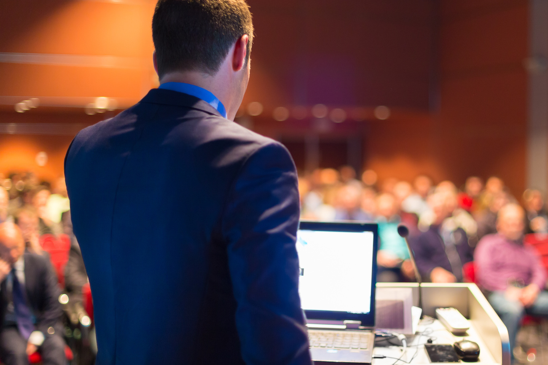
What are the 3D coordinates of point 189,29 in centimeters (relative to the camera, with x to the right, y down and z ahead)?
(-15, -27, 82)

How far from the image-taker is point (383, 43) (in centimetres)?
786

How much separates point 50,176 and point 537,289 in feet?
12.6

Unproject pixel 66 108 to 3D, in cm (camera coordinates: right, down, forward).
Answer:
(-98, -35, 219)

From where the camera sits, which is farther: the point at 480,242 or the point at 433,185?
the point at 433,185

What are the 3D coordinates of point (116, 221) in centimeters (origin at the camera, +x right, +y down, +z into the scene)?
(-27, 7, 78)

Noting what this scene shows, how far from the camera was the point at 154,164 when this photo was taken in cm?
76

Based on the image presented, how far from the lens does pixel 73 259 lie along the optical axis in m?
3.48

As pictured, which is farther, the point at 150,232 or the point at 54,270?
the point at 54,270

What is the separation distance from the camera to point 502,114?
8.26m

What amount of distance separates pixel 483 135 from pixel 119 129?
8.87 metres

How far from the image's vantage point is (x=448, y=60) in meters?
8.73

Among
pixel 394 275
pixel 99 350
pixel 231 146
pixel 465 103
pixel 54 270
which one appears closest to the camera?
pixel 231 146

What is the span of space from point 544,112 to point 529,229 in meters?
2.86

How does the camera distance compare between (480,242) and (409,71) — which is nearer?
(480,242)

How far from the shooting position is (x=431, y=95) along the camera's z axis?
29.0 feet

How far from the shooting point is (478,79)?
28.0ft

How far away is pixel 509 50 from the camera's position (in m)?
8.03

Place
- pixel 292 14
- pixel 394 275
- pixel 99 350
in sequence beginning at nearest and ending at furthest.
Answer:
pixel 99 350 < pixel 394 275 < pixel 292 14

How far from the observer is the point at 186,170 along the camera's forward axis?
728mm

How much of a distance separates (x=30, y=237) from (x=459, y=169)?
793 centimetres

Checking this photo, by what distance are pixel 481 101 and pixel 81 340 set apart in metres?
7.98

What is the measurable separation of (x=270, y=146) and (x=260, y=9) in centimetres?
666
